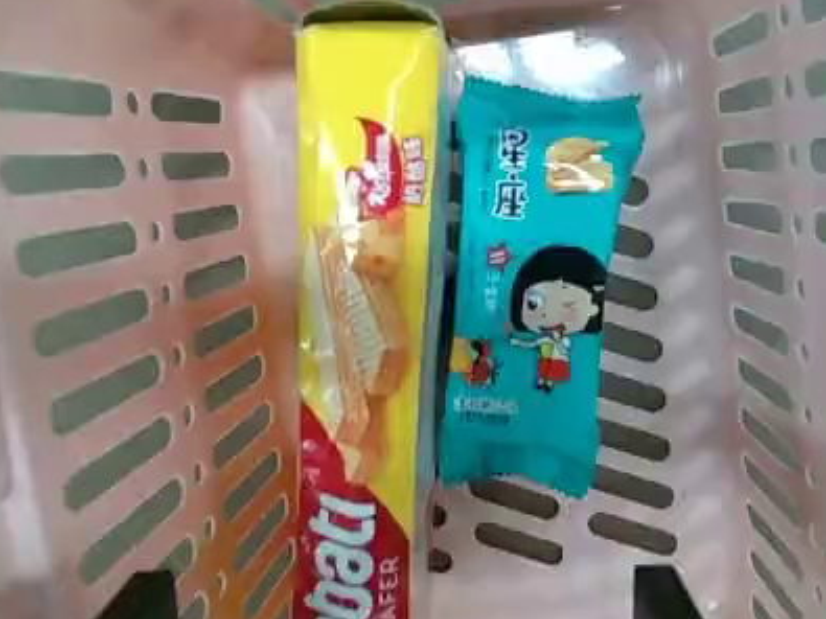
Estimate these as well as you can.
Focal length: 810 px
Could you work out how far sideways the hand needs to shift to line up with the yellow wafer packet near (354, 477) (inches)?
Close to 0.6 inches left.

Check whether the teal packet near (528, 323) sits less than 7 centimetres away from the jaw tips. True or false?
false

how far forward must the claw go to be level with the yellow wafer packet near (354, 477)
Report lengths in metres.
The yellow wafer packet near (354, 477) is 0.037 metres ahead.

